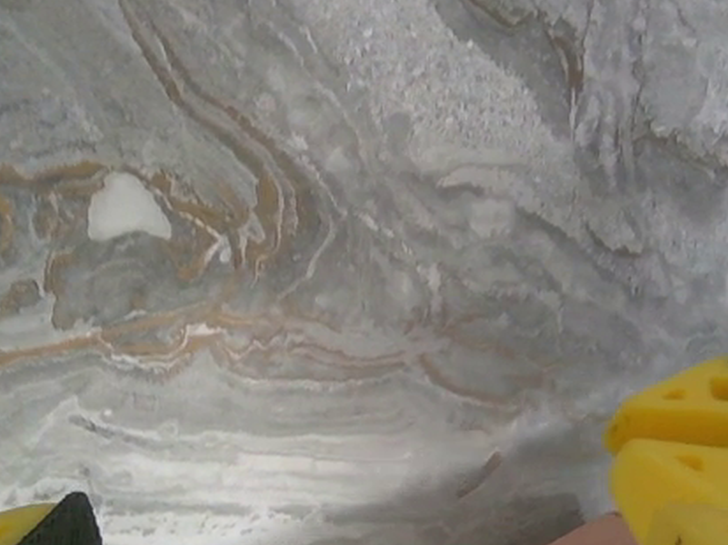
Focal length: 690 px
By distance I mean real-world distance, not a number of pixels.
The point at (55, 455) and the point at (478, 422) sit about 14.0 centimeters from each other.
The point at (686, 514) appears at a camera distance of 8.3 centimeters.
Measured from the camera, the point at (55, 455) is 16.3 centimeters away.
